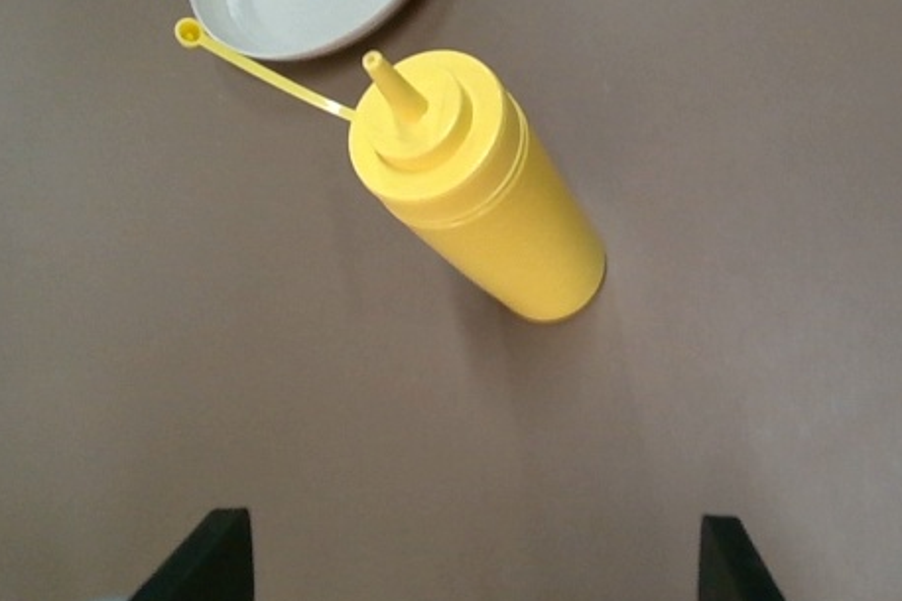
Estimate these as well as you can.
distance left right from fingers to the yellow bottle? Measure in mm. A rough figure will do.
Left by 18 millimetres
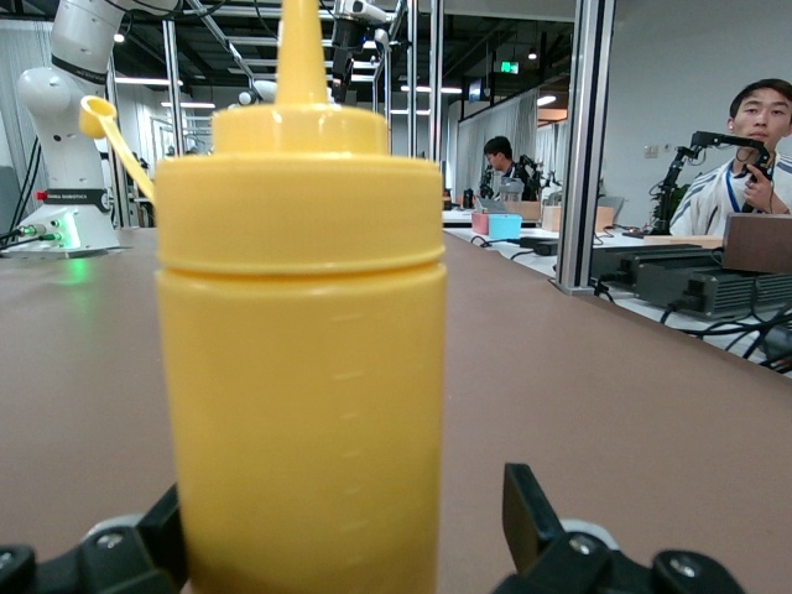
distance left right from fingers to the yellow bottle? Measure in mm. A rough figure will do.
Left by 7 millimetres
